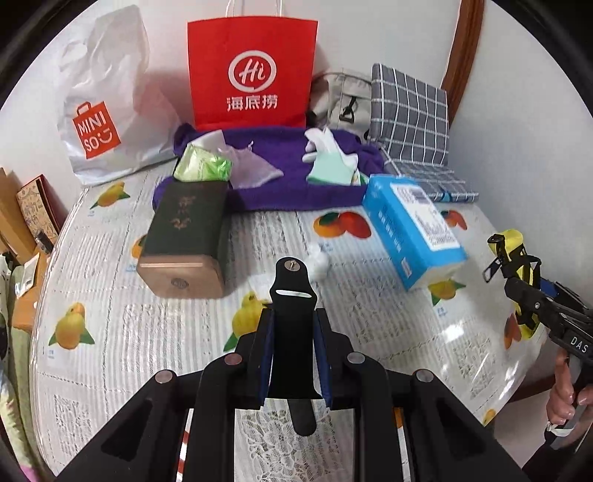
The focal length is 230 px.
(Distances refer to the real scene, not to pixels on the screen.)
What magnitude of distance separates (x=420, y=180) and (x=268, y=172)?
289mm

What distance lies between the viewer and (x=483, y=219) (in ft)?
1.279

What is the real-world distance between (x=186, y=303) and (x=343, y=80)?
0.487 m

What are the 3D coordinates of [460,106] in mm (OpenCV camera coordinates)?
(536, -481, 454)

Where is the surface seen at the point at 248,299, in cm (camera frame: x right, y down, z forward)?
(-4.6, 4.3, 23.0)

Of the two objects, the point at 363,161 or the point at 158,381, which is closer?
the point at 158,381

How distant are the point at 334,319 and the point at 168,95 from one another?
1.820 ft

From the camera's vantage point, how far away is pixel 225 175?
0.292 metres

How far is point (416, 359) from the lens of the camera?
0.670 ft

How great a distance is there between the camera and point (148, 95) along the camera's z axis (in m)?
0.243

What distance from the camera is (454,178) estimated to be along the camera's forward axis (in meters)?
0.421

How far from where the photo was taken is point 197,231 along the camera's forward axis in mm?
195

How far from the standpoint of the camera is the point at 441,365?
0.200m

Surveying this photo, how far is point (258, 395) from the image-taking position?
6.5cm

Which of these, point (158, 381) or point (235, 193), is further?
point (235, 193)

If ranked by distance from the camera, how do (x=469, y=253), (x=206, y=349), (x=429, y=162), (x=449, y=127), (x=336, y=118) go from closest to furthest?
(x=206, y=349) < (x=469, y=253) < (x=336, y=118) < (x=429, y=162) < (x=449, y=127)

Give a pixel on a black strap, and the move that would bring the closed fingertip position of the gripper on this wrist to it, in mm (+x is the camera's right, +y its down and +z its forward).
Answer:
[293,322], offset (1, 0, -12)

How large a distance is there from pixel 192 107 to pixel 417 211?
0.453 metres
